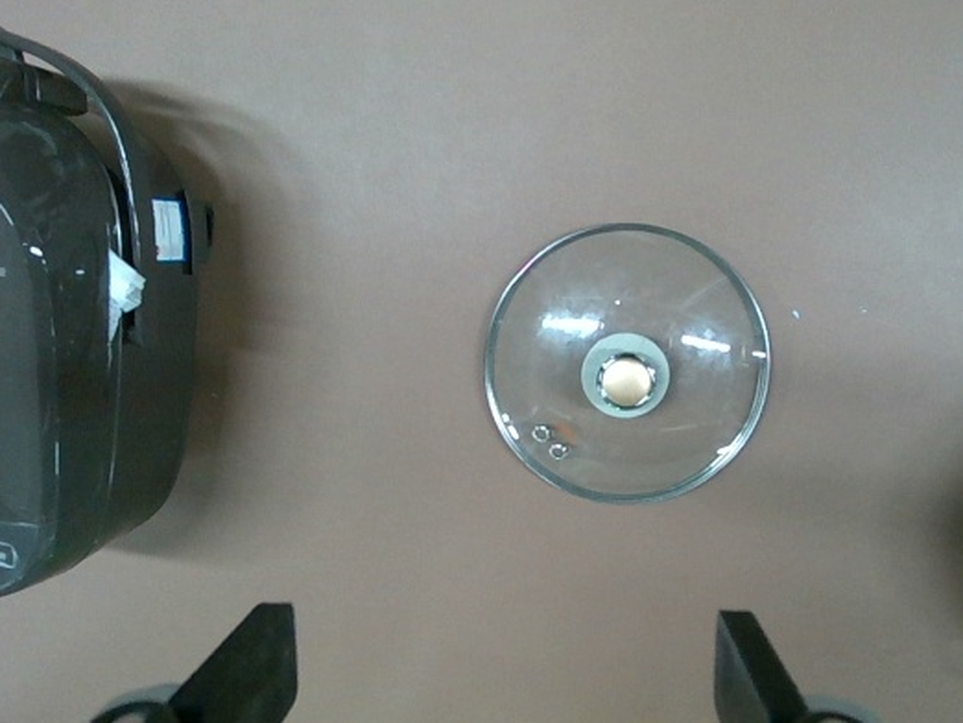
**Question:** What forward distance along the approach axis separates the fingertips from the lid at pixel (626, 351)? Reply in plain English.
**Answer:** Still 40.8 cm.

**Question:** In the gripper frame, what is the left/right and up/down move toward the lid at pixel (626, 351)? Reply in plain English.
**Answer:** 6.8 cm to the right and 4.8 cm up in the gripper's own frame.

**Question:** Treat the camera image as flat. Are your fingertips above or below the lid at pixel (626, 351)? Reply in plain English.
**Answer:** The fingertips appear below the lid at pixel (626, 351) in the camera image.

